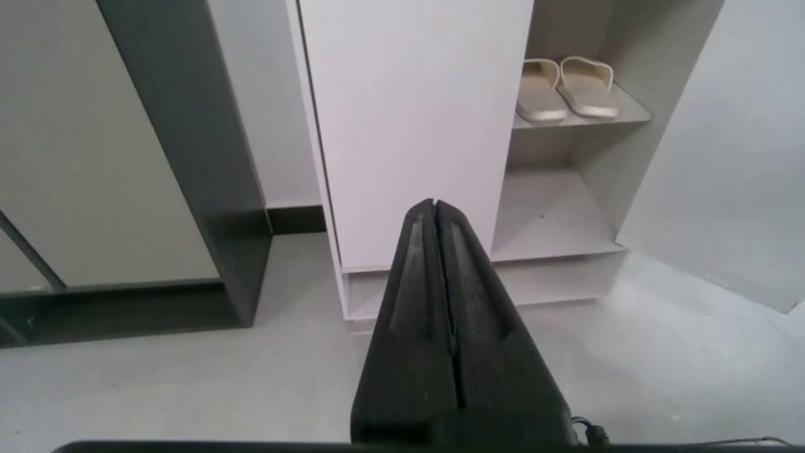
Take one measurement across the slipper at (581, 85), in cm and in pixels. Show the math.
Physical size ≈ 7.7 cm
Opposite edges: (559, 84), (609, 88)
Apparent size = √((609 - 559)² + (88 - 84)²) = 50 px
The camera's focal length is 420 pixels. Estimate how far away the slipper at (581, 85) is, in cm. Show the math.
Distance = focal length · physical size / apparent size = 420 · 7.7 / 50 = 64.7 cm
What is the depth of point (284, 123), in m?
0.78
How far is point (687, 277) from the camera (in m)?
0.83
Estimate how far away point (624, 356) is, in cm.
72.3
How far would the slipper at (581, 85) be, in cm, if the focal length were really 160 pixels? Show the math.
Distance = focal length · physical size / apparent size = 160 · 7.7 / 50 = 24.6 cm
